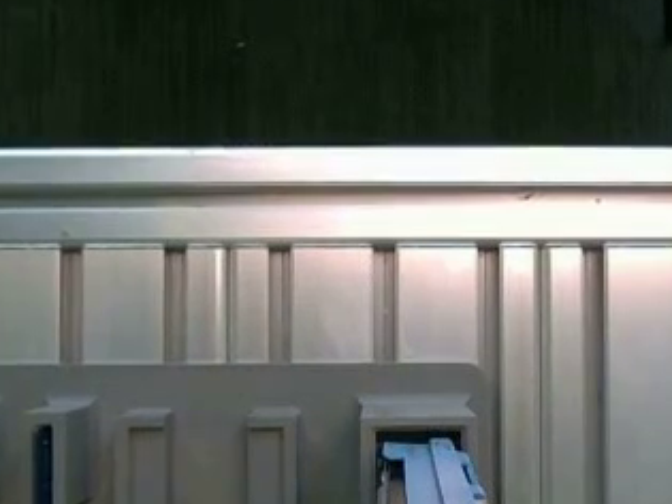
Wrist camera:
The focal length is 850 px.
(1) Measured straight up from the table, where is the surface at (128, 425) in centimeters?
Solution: approximately 2 centimetres
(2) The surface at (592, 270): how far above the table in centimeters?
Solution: approximately 0 centimetres
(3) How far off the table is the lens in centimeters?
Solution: approximately 32 centimetres
